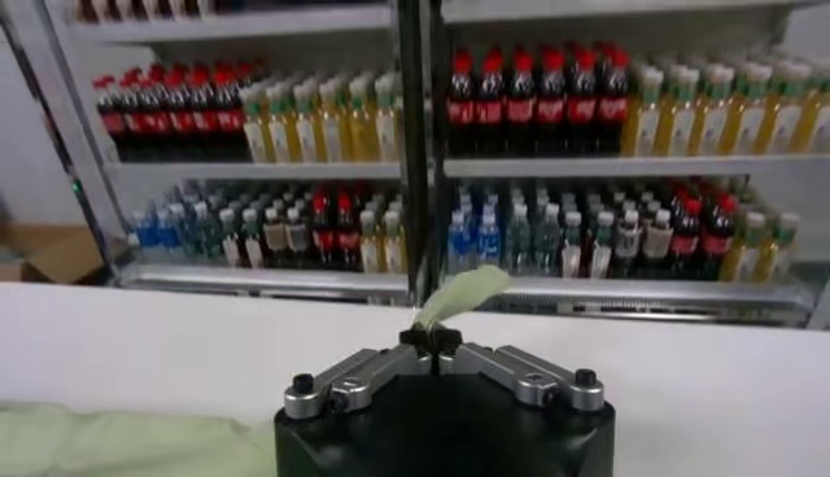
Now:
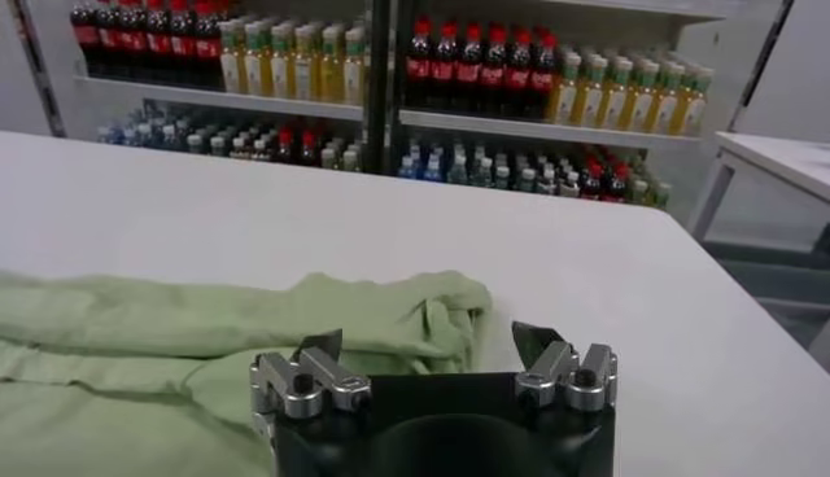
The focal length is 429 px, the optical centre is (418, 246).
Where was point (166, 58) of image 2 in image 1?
[191, 136]
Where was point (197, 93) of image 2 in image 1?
[225, 168]
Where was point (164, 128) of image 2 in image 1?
[196, 207]
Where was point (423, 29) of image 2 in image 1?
[463, 66]
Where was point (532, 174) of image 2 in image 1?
[610, 218]
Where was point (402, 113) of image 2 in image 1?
[447, 164]
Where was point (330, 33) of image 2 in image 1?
[357, 85]
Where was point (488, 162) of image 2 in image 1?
[554, 209]
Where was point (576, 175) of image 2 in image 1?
[667, 214]
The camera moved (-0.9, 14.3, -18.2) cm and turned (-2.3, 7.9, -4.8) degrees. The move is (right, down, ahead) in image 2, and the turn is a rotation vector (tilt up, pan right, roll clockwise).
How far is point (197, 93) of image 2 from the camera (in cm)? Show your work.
Match in image 1: (225, 168)
Lens distortion: small
With the camera's turn undone = (225, 168) rotated by (2.3, -7.9, 4.8) degrees = (155, 123)
Shift in x = 155 - 197 = -42 px
Pixels from centre = 155 - 418 = -263 px
Depth = (focal length * move right - pixels from centre * move ahead) / shift = (429 * (-0.9) - (-263) * (-18.2)) / (-42) = (-386.1 - 4786.6) / (-42) = -5172.7 / (-42) = 123.2 cm
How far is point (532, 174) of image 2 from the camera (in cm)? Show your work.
Match in image 1: (610, 218)
Lens distortion: small
With the camera's turn undone = (610, 218) rotated by (2.3, -7.9, 4.8) degrees = (545, 216)
Shift in y = 216 - 174 = 42 px
Pixels from centre = 216 - 246 = -30 px
Depth = (focal length * move down - pixels from centre * move ahead) / shift = (429 * 14.3 - (-30) * (-18.2)) / 42 = (6134.7 - 546) / 42 = 5588.7 / 42 = 133.1 cm
